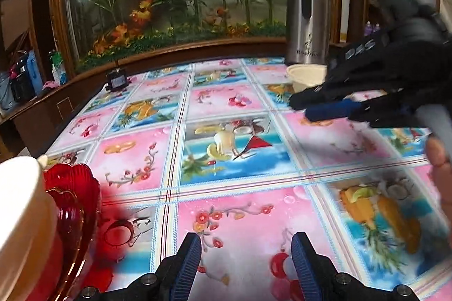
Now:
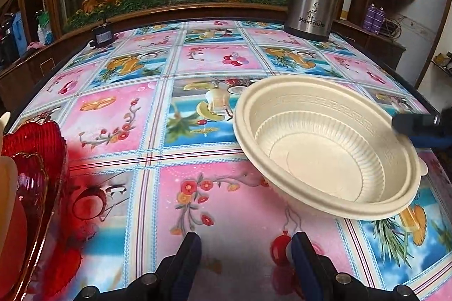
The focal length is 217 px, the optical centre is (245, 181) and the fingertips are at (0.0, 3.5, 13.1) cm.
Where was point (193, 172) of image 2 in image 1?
[205, 205]
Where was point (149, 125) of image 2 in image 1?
[167, 167]
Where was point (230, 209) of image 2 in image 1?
[236, 234]
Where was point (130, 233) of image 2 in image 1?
[154, 255]
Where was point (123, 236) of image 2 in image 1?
[148, 258]
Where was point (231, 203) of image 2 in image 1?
[237, 229]
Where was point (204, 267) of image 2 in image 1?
[215, 279]
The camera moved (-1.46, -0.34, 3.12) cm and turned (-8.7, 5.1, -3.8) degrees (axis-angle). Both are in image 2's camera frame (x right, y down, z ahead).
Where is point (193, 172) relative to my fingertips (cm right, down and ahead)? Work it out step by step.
Same point in image 1: (205, 205)
Lens distortion: small
Corrected for the turn = (205, 205) rotated by (8.7, -5.1, 3.8) degrees = (184, 169)
Parallax in x = 184 − 193 = -9 px, too small to triangulate
Depth by eye ≈ 16.1 cm
Right of the camera = (x − centre x) × depth ÷ focal length = (193 − 245) × 16.1 ÷ 217 = -3.9 cm
Down from the camera = (y − centre y) × depth ÷ focal length = (172 − 181) × 16.1 ÷ 217 = -0.7 cm
From the fingertips = (right, down, depth) − fingertips = (-3.9, -0.7, 16.1) − (0.0, 3.5, 13.1) = (-3.9, -4.2, 3.0) cm
If I closed now, would that point be between the fingertips? no
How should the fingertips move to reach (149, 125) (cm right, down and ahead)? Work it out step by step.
Same point in image 1: (167, 167)
Lens distortion: too large to triangulate
Depth by eye ≈ 19.1 cm
Right of the camera ≈ -9.3 cm
Down from the camera ≈ -5.4 cm
From the fingertips = (right, down, depth) − fingertips = (-9.3, -5.4, 19.1) − (0.0, 3.5, 13.1) = (-9.3, -8.9, 6.0) cm
If I closed now, would that point be between the fingertips? no
